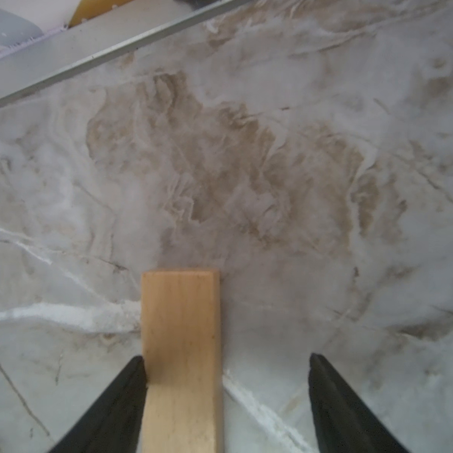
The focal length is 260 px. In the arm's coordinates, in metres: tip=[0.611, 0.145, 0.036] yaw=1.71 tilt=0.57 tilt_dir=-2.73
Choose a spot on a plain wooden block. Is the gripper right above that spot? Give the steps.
Plain wooden block: at (180, 294)
Where the gripper would land: (234, 358)
Gap right in the picture: about -0.019 m
Gap up in the picture: about 0.026 m
Picture right, in the arm's axes = (cos(yaw), sin(yaw)) = (cos(1.71), sin(1.71)) = (-0.139, 0.990)
Picture up, in the arm's axes = (-sin(yaw), cos(yaw)) = (-0.990, -0.139)
Move = gap right * picture right + gap up * picture up = -0.019 * (-0.139, 0.990) + 0.026 * (-0.990, -0.139) = (-0.023, -0.022) m
Target = tip + move = (0.611, 0.145) + (-0.023, -0.022) = (0.588, 0.123) m
Distance to move = sqrt((-0.023)^2 + (-0.022)^2) = 0.032 m
Lined up (within 0.02 m)? 0.032 >= 0.02, so no
